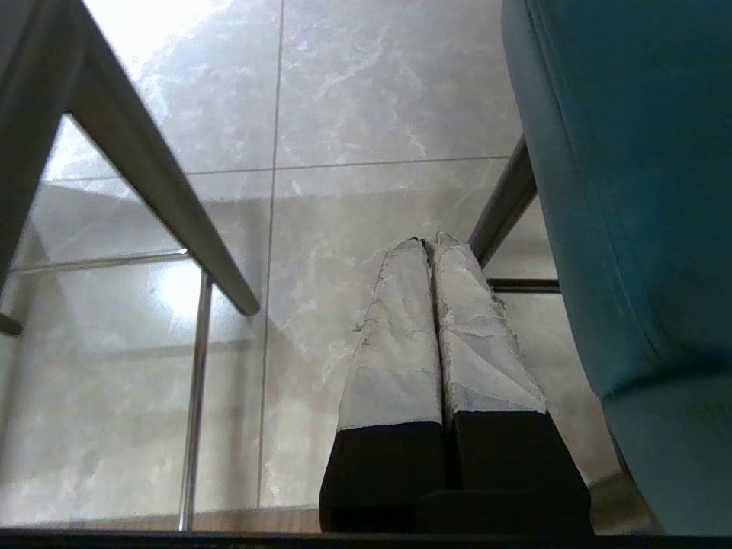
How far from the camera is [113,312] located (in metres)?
0.82

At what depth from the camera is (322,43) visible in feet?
3.70

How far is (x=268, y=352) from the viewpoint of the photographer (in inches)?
30.89

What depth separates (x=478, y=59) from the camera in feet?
3.60

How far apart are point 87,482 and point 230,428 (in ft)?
0.67

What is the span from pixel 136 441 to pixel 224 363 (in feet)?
0.54

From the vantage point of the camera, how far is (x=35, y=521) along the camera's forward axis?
2.225 feet

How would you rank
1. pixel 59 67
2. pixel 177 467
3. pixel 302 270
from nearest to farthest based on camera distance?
pixel 59 67 < pixel 177 467 < pixel 302 270

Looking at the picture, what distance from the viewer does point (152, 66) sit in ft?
3.61

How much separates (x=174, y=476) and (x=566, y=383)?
1.934 ft

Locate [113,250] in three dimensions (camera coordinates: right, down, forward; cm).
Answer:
(-43.9, -4.2, 87.3)

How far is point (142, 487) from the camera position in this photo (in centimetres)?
69.1

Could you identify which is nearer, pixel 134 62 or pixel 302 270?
pixel 302 270

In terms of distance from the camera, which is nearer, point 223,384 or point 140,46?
point 223,384

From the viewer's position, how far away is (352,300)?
824 millimetres

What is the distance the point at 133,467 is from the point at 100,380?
0.484ft

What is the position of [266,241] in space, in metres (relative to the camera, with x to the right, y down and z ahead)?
(-0.175, -0.058, 0.882)

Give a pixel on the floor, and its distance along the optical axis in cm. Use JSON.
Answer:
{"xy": [367, 100], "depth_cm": 104.1}
